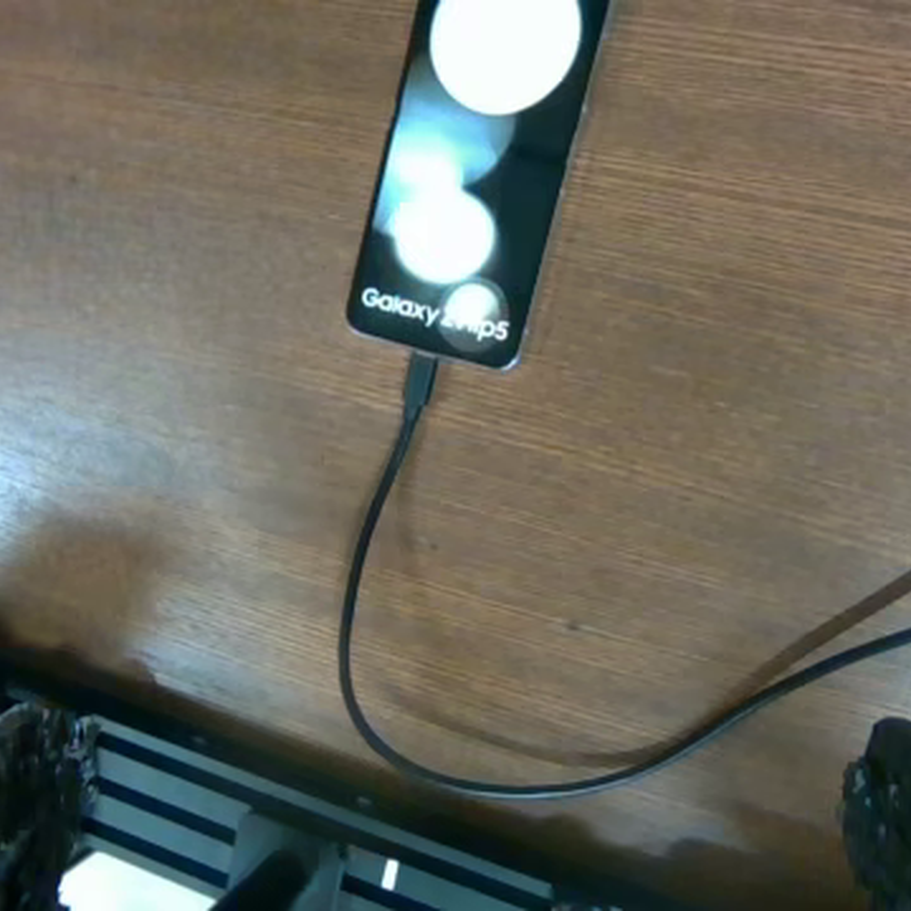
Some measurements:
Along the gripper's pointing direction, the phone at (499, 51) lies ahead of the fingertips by 25.7 cm.
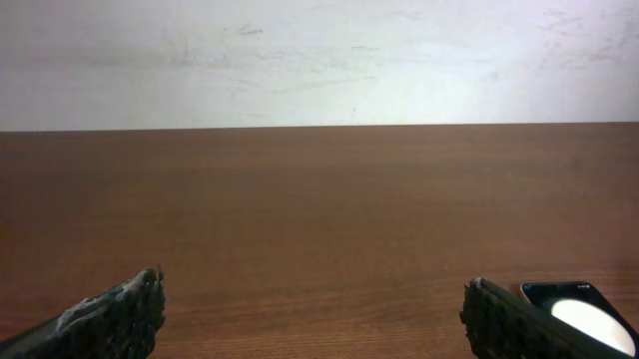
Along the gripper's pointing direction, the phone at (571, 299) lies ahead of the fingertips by 14.4 cm.
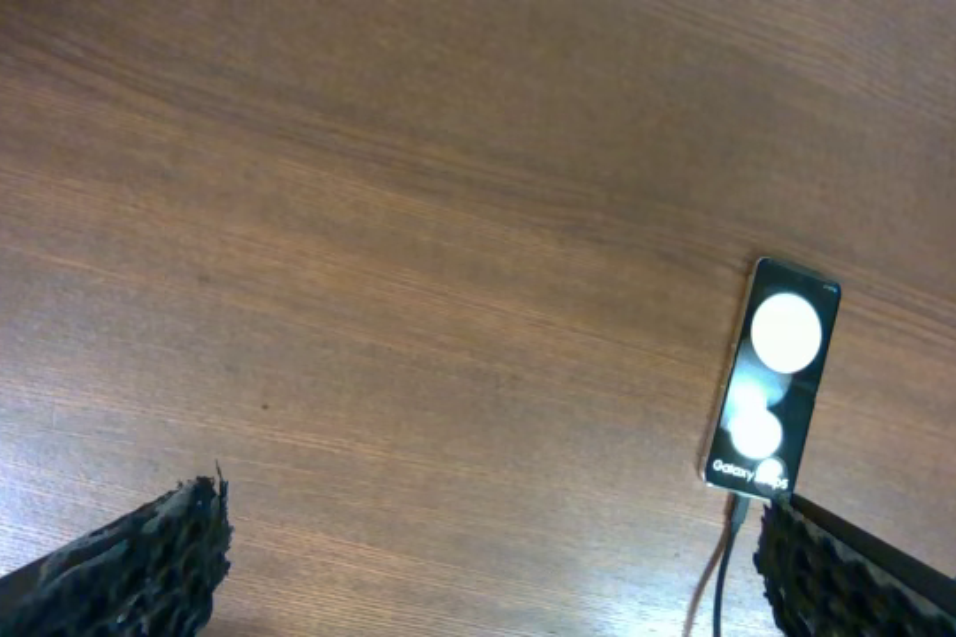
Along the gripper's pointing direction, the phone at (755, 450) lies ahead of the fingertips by 24.6 cm.
